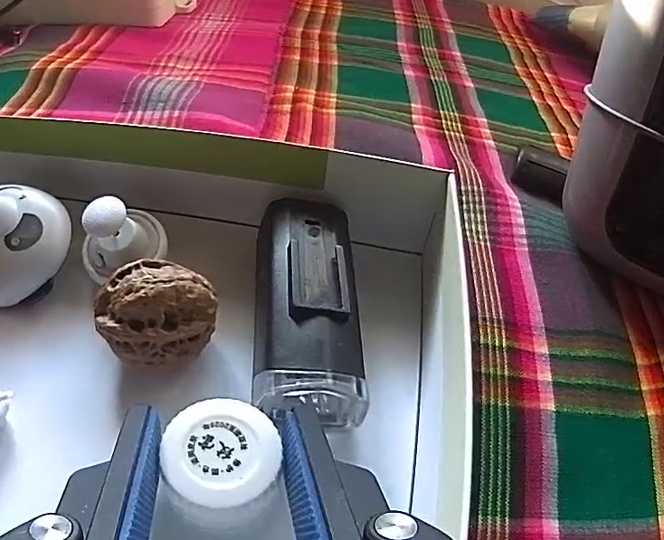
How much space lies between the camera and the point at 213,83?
25.2cm

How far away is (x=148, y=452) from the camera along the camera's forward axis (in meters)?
0.10

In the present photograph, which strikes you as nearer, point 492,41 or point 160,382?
point 160,382

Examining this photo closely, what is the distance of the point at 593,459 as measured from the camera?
143mm

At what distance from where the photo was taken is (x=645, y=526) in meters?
0.13

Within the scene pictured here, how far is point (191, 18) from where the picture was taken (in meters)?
0.31

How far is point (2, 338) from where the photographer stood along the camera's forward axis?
14.0 cm

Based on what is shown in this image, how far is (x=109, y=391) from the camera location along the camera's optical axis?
13.6 cm

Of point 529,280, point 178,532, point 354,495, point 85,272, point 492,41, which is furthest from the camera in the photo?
point 492,41

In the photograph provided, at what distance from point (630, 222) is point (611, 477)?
0.08 meters

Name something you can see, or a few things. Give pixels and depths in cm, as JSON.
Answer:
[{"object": "small white bottle", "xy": [221, 455], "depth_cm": 10.5}, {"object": "wrinkled walnut", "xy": [153, 310], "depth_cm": 12.8}]

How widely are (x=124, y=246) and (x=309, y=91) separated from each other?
0.14m

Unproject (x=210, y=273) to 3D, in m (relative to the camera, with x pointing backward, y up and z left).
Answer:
(-0.167, -0.001, 0.037)

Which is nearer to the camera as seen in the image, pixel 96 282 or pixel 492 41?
pixel 96 282

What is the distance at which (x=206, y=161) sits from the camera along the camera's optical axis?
166 millimetres

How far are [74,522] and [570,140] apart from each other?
273 mm

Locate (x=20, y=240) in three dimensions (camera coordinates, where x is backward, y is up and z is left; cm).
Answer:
(-14.4, 0.9, 9.0)

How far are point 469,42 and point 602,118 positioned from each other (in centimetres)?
19.5
